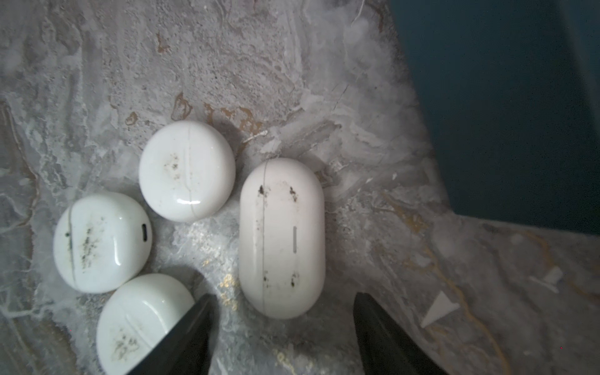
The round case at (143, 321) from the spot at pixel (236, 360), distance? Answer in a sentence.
That's roughly 1.9 inches.
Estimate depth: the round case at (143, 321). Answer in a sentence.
The camera is 3.8 inches from the round case at (143, 321).
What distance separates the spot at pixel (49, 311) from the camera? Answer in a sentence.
That's 5.1 inches.
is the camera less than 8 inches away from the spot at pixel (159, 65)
Yes
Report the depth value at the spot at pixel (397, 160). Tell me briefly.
4.2 inches.
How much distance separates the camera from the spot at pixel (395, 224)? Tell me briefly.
Somewhere near 4.1 inches.
